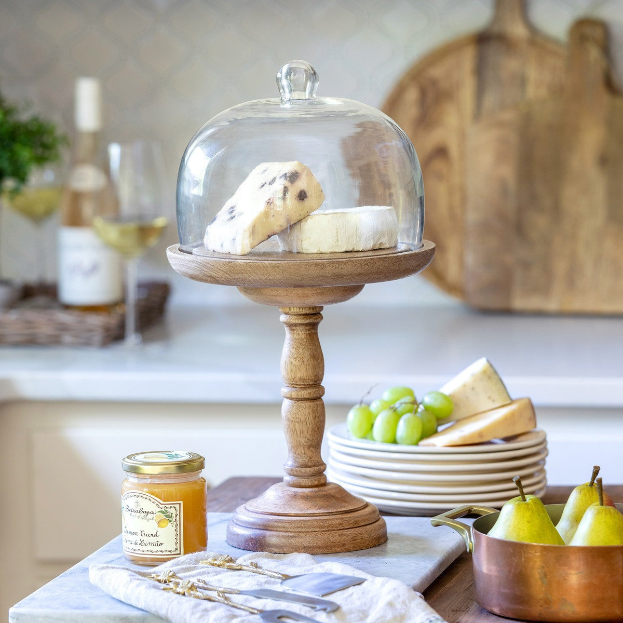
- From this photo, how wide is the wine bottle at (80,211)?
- 0.08 m.
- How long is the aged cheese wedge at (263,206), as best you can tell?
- 0.10 m.
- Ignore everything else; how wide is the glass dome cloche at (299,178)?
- 0.20 m.
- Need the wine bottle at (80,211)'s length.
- 0.34 m.
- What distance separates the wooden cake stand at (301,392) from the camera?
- 1.26 m.
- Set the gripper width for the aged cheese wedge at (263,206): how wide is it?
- 0.05 m.
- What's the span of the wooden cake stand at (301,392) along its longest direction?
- 0.24 m.
